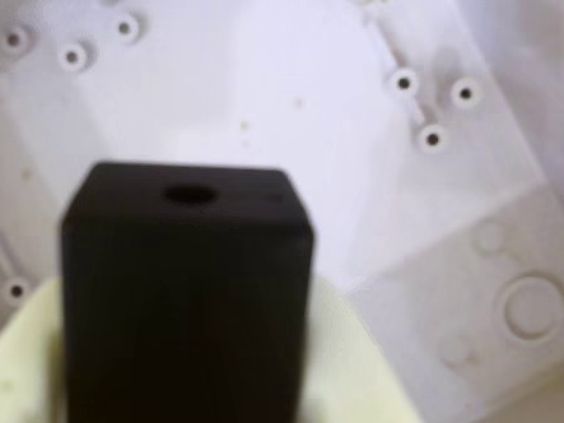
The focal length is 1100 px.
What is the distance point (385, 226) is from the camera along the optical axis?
0.615ft

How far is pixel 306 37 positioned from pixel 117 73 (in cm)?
3.3

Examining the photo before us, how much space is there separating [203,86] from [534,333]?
0.231ft

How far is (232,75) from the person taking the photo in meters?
0.186

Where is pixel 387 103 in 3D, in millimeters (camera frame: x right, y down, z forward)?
(18, -18, 186)

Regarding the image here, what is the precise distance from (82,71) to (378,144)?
5.3cm

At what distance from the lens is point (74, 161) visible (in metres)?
0.188

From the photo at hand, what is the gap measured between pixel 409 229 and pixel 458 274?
1.1 centimetres

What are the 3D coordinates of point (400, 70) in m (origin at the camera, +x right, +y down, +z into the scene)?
(0.020, -0.024, 0.184)

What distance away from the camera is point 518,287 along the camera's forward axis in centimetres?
18.7

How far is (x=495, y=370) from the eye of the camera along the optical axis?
18.9 cm

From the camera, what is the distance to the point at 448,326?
18.9 centimetres

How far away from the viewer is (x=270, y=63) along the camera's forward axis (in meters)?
0.186

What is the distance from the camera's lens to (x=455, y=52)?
18.6 cm

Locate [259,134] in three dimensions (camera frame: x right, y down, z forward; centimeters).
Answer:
(-0.4, -1.3, 18.7)

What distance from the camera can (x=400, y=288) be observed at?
7.42 inches

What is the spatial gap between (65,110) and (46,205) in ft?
0.056
